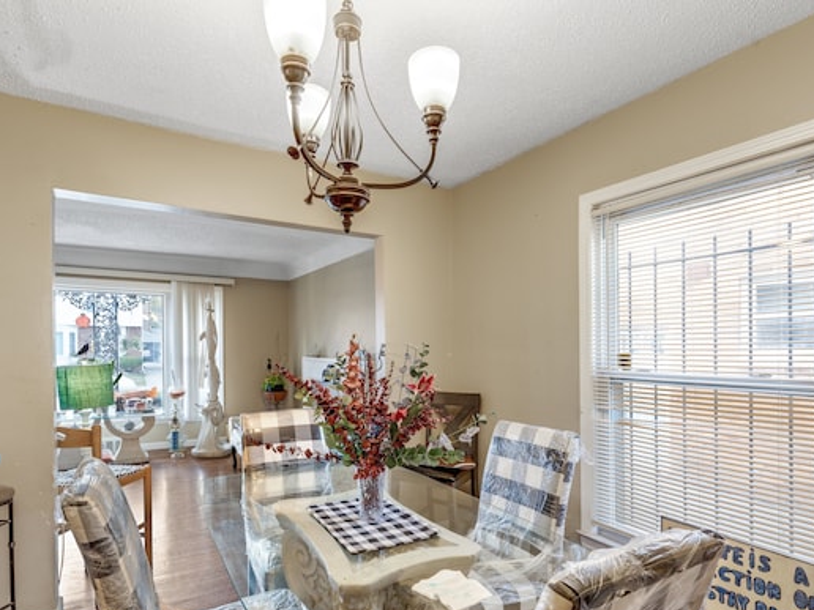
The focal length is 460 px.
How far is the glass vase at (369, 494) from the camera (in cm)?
163.2
